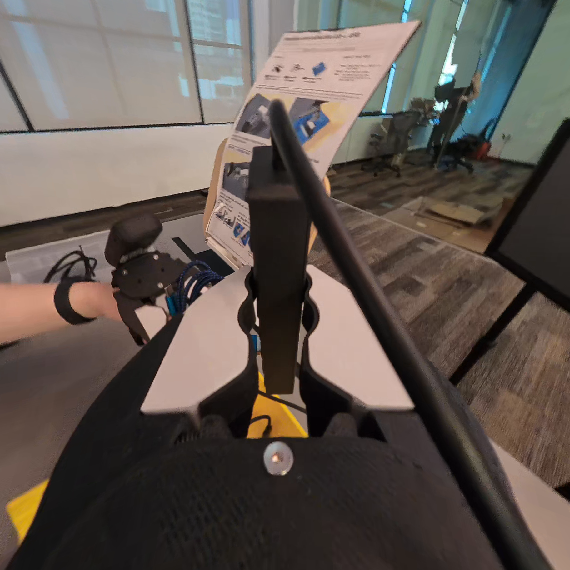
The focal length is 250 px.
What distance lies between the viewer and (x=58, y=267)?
63.0cm

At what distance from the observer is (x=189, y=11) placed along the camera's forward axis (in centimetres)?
236.1

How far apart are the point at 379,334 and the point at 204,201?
332.4 centimetres

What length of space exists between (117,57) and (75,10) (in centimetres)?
33.1

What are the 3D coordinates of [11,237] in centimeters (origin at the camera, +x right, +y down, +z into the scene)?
(-235.8, -40.6, 214.2)

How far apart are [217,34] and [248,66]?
0.432m

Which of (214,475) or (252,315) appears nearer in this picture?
(214,475)

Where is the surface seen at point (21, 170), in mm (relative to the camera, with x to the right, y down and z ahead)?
(-2252, -981, 2114)

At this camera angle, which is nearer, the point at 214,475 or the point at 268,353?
the point at 214,475

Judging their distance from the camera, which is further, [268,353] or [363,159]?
[363,159]

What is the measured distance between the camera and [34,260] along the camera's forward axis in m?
0.598

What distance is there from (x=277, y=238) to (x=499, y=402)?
162.9 cm

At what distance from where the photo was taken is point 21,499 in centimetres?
25.3

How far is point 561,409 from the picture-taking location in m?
1.202

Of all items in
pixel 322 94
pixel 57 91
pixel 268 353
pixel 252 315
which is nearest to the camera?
pixel 252 315

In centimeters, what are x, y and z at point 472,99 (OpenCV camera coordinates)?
(334.9, -331.7, 450.8)

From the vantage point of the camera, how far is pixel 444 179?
426.0 centimetres

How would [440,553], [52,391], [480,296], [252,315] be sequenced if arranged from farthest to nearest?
[480,296]
[52,391]
[252,315]
[440,553]

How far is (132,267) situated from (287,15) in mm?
3591

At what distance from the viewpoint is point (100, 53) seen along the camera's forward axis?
6.995 feet

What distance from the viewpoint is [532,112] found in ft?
15.928

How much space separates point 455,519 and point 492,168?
22.408 ft

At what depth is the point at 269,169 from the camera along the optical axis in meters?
0.087
